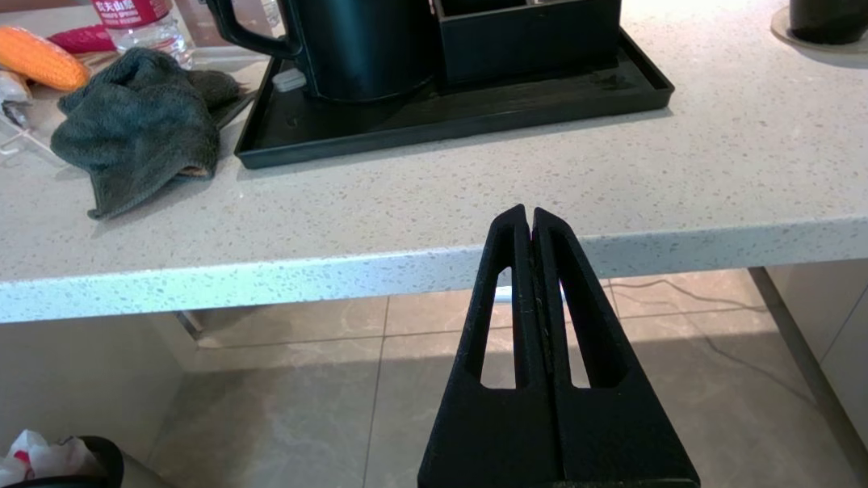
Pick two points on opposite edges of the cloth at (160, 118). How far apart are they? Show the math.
True size ≈ 14.8 cm
Edge pixels: (78, 166), (232, 78)
Apparent size = √((232 − 78)² + (166 − 78)²) = 177 px
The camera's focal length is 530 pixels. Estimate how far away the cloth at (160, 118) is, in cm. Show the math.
Distance from the camera = focal length × true size ÷ apparent size = 530 × 14.8 ÷ 177 = 44.3 cm
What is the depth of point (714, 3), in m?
0.578
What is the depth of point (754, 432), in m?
1.089
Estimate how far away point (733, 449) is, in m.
1.071
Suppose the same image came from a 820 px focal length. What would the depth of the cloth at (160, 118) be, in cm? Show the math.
Distance from the camera = focal length × true size ÷ apparent size = 820 × 14.8 ÷ 177 = 68.6 cm
